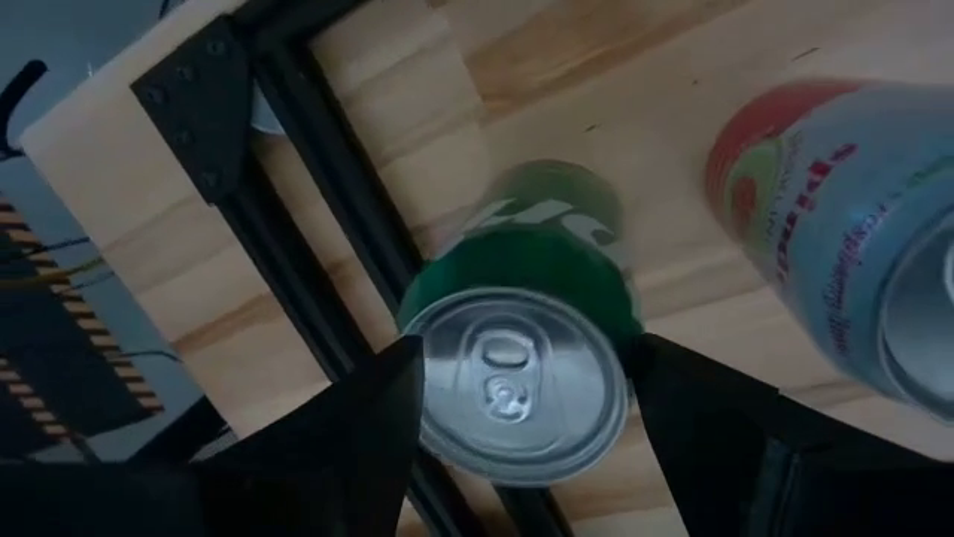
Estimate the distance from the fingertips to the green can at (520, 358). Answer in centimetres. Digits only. 0.1
